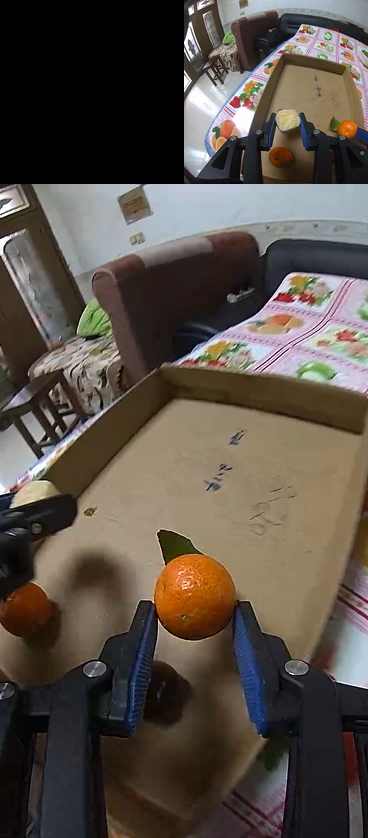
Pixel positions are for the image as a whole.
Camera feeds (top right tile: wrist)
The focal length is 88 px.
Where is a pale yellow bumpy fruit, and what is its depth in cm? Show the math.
Position in the image: (287, 123)
Opposite edges: (276, 123), (298, 115)
Apparent size = sqrt((298 - 276)^2 + (123 - 115)^2) = 23 px
Real size ≈ 2.8 cm
Depth = focal length * real size / apparent size = 88 * 2.8 / 23 = 10.7 cm
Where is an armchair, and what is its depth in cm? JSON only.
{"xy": [252, 36], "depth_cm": 100.4}
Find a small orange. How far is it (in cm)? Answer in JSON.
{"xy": [280, 156], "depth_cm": 9.9}
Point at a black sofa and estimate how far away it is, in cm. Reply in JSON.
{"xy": [305, 20], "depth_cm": 102.8}
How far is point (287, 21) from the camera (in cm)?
112.9
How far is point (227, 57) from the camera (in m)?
1.228
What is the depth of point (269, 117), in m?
0.164
